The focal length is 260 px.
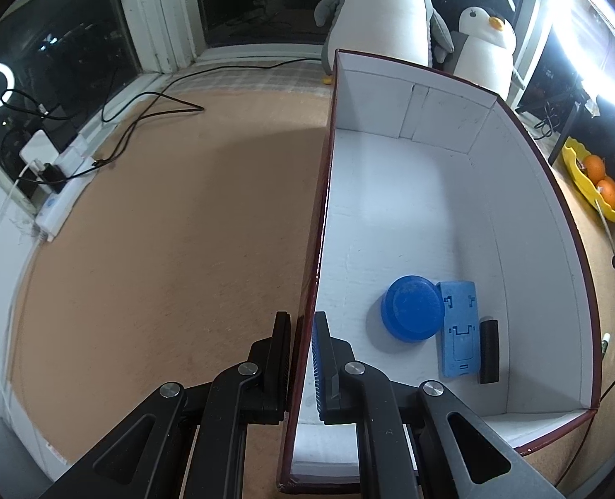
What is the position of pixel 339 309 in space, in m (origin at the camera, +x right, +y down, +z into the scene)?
(0.023, 0.044, 0.180)

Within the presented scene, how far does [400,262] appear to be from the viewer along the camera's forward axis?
0.199 metres

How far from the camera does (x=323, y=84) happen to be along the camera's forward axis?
34.1 centimetres

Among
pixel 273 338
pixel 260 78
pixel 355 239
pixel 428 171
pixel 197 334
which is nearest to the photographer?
pixel 273 338

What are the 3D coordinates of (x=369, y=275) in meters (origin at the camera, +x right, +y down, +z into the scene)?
(0.048, 0.020, 0.193)

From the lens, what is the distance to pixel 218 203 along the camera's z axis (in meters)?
0.224

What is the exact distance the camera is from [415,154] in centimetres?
26.2

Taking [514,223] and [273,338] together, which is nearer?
[273,338]

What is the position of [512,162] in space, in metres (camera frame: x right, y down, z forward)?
(0.202, -0.086, 0.179)

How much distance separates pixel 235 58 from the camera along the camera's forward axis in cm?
40.7

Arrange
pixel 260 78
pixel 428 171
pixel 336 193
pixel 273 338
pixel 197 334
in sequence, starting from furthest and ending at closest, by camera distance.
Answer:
pixel 260 78
pixel 428 171
pixel 336 193
pixel 197 334
pixel 273 338

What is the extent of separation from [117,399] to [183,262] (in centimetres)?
13.6

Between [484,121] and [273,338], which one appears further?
[484,121]

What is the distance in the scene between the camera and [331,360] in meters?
0.083

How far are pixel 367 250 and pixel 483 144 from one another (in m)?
0.205

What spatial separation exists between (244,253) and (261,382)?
5.39 inches

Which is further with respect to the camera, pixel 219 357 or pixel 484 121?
pixel 484 121

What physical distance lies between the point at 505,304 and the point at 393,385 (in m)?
0.188

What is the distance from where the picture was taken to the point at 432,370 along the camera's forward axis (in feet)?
0.519

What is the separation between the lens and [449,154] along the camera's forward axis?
269 millimetres

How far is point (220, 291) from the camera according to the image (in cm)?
18.6

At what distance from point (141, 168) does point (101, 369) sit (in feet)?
0.756

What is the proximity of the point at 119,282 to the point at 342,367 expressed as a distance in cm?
21.3
